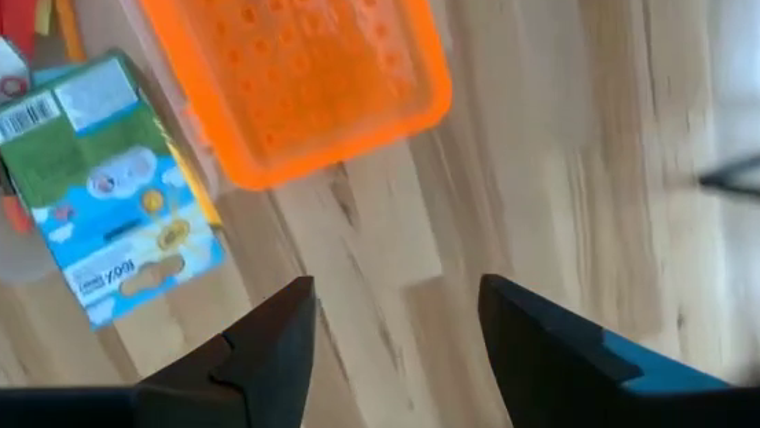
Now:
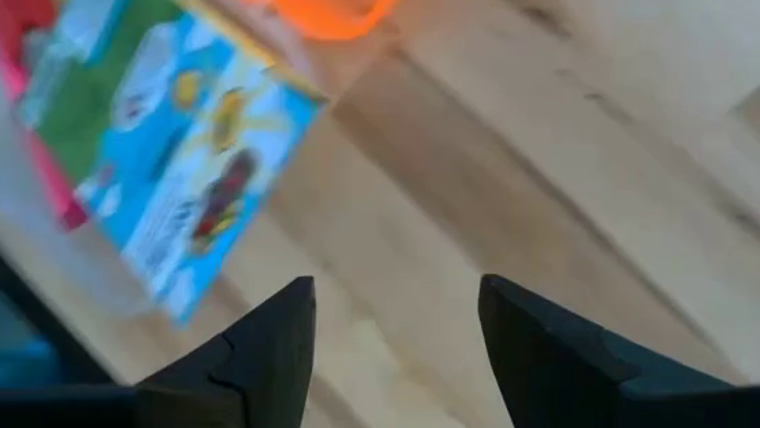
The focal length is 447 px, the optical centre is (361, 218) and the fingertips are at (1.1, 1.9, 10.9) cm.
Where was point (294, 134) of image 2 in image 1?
[208, 264]
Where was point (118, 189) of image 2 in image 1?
[71, 228]
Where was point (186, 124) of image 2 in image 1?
[143, 220]
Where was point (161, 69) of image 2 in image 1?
[138, 177]
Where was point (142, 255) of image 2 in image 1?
[78, 279]
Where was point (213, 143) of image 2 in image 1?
[159, 241]
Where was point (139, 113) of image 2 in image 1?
[110, 192]
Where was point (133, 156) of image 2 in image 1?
[94, 215]
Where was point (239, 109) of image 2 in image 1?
[183, 233]
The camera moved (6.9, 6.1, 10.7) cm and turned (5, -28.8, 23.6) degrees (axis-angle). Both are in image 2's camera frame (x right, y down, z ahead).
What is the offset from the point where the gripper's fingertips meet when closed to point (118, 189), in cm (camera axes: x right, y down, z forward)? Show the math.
In image 1: (71, 228)
Lens distortion: small
Without the rotation = (71, 228) rotated by (-5, 28.8, -23.6) degrees = (352, 320)
Parallax in x = 352 - 118 = 234 px
Pixels from centre = 352 - 361 = -9 px
Depth = (focal length · move right - pixels from centre · move ahead) / parallax = (447 · 6.9 - (-9) · 10.7) / 234 = (3084.3 - (-96.3)) / 234 = 3180.6 / 234 = 13.6 cm
Right of the camera = (x - centre x) · depth / focal length = (118 - 361) · 13.6 / 447 = -7.4 cm
Down from the camera = (y - centre y) · depth / focal length = (189 - 218) · 13.6 / 447 = -0.9 cm
Offset = (right, down, depth) - fingertips = (-7.4, -0.9, 13.6) - (1.1, 1.9, 10.9) = (-8.5, -2.8, 2.7) cm
Between the fingers? no
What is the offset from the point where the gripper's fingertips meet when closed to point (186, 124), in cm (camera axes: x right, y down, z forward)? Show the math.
In image 1: (143, 220)
Lens distortion: small
Without the rotation = (143, 220) rotated by (-5, 28.8, -23.6) degrees = (401, 293)
Parallax in x = 401 - 186 = 215 px
Pixels from centre = 401 - 361 = 40 px
Depth = (focal length · move right - pixels from centre · move ahead) / parallax = (447 · 6.9 - 40 · 10.7) / 215 = (3084.3 - 428) / 215 = 2656.3 / 215 = 12.4 cm
Right of the camera = (x - centre x) · depth / focal length = (186 - 361) · 12.4 / 447 = -4.9 cm
Down from the camera = (y - centre y) · depth / focal length = (124 - 218) · 12.4 / 447 = -2.6 cm
Offset = (right, down, depth) - fingertips = (-4.9, -2.6, 12.4) - (1.1, 1.9, 10.9) = (-6.0, -4.5, 1.5) cm
Between the fingers? no
